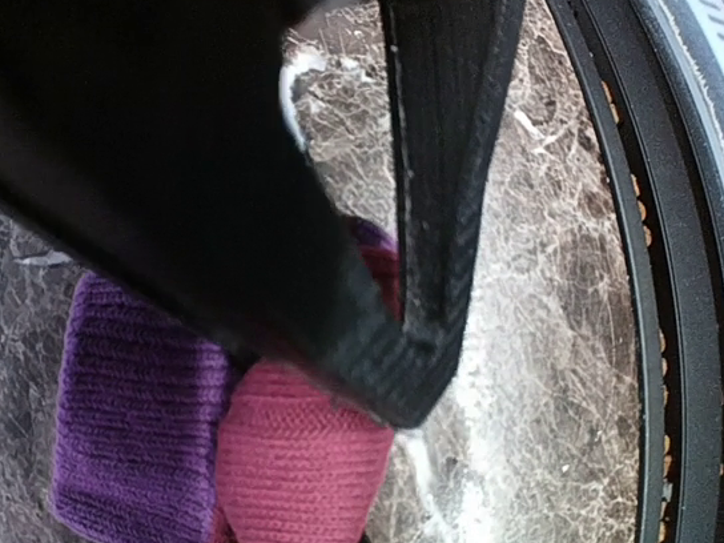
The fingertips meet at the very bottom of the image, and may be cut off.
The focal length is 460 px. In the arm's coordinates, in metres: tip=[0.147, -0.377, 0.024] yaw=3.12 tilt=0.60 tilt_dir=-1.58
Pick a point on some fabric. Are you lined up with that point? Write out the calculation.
Fabric: at (301, 458)
Going straight down, the gripper lands at: (307, 539)
Offset right in the image ≈ -0.001 m
Offset up in the image ≈ 0.022 m
Image right, in the arm's axes = (cos(yaw), sin(yaw)) = (cos(3.12), sin(3.12)) = (-1.000, 0.022)
Image up, in the arm's axes = (-sin(yaw), cos(yaw)) = (-0.022, -1.000)
Move = offset right * image right + offset up * image up = -0.001 * (-1.000, 0.022) + 0.022 * (-0.022, -1.000) = (0.001, -0.022) m
New position = tip + move = (0.147, -0.377) + (0.001, -0.022) = (0.148, -0.399) m
Length of the move = sqrt(0.001^2 + (-0.022)^2) = 0.022 m
Lined up (within 0.02 m)? 0.022 >= 0.02, so no
